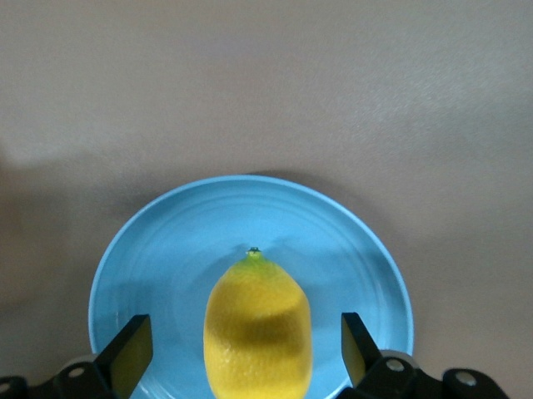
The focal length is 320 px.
**Question:** If the robot picked up the blue plate at (160, 269), which horizontal direction would it need to carry it to reach the lemon?
**Answer:** right

**Question:** To bring the blue plate at (160, 269) over to the lemon, does the robot need to move it down or up in the image?
**Answer:** down

